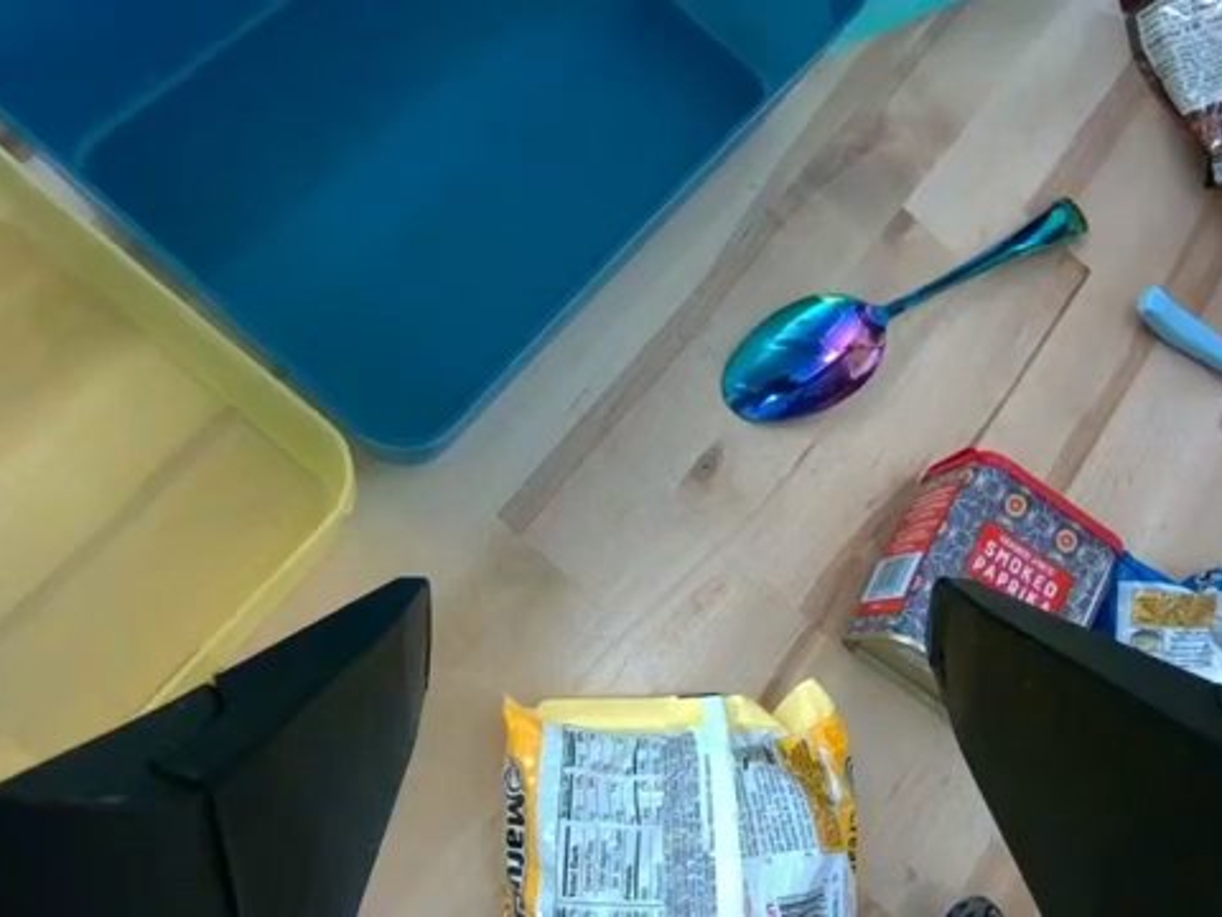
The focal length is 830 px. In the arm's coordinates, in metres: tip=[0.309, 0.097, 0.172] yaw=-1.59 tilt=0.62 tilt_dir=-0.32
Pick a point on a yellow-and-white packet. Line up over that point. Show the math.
Yellow-and-white packet: pixel (678, 790)
Where the gripper would land: (530, 647)
Gap right in the picture ≈ 0.043 m
Gap up in the picture ≈ -0.044 m
Picture right, in the arm's axes = (cos(yaw), sin(yaw)) = (cos(-1.59), sin(-1.59)) = (-0.019, -1.000)
Picture up, in the arm's axes = (-sin(yaw), cos(yaw)) = (1.000, -0.019)
Move = gap right × picture right + gap up × picture up = 0.043 × (-0.019, -1.000) + (-0.044) × (1.000, -0.019) = (-0.045, -0.042) m
New position = tip + move = (0.309, 0.097) + (-0.045, -0.042) = (0.264, 0.055) m
Distance to move = √((-0.045)² + (-0.042)²) = 0.062 m
Lined up before moving (within 0.02 m)? 0.062 ≥ 0.02, so no
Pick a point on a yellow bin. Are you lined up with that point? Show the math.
Yellow bin: pixel (19, 485)
Where the gripper would land: (530, 647)
Gap right in the picture ≈ -0.166 m
Gap up in the picture ≈ 0.049 m
Picture right, in the arm's axes = (cos(yaw), sin(yaw)) = (cos(-1.59), sin(-1.59)) = (-0.019, -1.000)
Picture up, in the arm's axes = (-sin(yaw), cos(yaw)) = (1.000, -0.019)
Move = gap right × picture right + gap up × picture up = -0.166 × (-0.019, -1.000) + 0.049 × (1.000, -0.019) = (0.052, 0.165) m
New position = tip + move = (0.309, 0.097) + (0.052, 0.165) = (0.361, 0.262) m
Distance to move = √(0.052² + 0.165²) = 0.173 m
Lined up (within 0.02 m)? 0.173 ≥ 0.02, so no
